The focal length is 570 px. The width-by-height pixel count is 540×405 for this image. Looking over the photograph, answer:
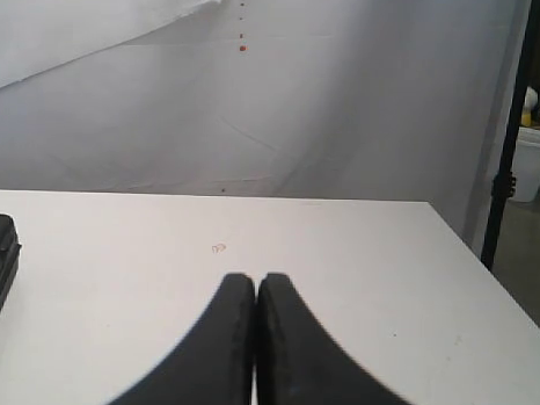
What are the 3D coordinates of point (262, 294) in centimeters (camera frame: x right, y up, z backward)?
(-0.1, -1.7, -10.6)

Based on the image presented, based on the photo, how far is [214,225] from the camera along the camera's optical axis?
0.65m

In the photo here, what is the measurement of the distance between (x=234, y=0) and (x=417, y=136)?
398 mm

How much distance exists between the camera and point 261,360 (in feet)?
0.34

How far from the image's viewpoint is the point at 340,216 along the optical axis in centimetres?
70.2

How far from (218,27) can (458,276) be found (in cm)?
54.5

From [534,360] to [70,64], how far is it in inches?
29.65

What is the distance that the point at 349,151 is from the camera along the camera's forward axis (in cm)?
101.8

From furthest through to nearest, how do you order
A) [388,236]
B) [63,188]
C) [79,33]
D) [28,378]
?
1. [63,188]
2. [79,33]
3. [388,236]
4. [28,378]

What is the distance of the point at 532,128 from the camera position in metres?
3.14

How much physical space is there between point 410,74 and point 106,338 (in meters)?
0.72

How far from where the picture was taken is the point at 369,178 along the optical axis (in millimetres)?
1045

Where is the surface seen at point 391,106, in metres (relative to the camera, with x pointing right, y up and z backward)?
(0.209, 0.167, -0.995)

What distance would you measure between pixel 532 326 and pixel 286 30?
0.59 meters

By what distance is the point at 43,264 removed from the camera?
21.24 inches

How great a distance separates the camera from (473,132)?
3.391ft

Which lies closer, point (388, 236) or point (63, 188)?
point (388, 236)

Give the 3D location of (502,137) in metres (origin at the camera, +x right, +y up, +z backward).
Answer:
(0.409, 0.115, -1.028)

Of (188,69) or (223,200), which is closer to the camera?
(223,200)

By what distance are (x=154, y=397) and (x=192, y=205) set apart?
0.62 meters

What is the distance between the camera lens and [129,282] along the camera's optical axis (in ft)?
1.72

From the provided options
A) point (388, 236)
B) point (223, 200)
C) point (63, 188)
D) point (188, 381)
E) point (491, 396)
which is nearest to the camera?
point (188, 381)

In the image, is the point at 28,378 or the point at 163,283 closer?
the point at 28,378
